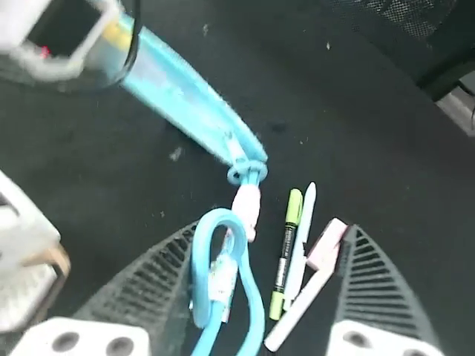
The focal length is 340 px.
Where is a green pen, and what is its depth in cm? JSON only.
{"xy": [294, 208], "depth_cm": 37.3}
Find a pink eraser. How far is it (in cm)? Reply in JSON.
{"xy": [330, 237], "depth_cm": 36.9}
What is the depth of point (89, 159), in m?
0.371
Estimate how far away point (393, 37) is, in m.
0.541
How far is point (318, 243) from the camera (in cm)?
36.5
